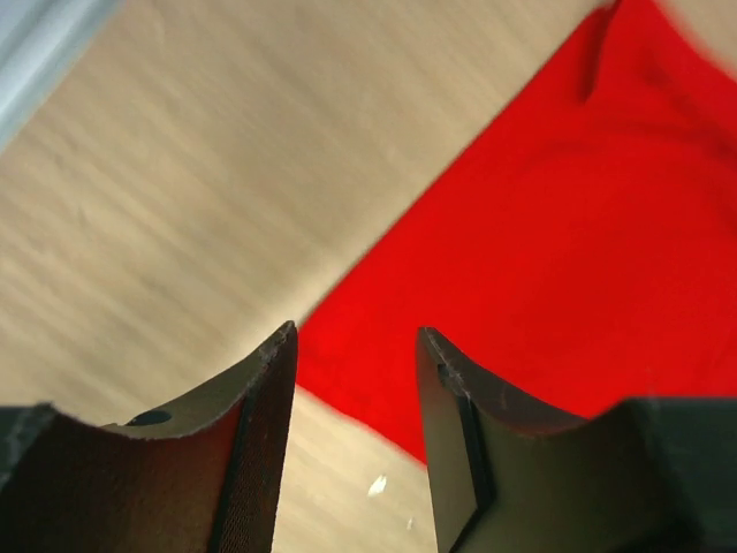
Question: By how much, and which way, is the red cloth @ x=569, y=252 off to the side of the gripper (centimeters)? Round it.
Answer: right 16

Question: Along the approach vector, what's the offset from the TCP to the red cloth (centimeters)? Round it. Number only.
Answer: 15

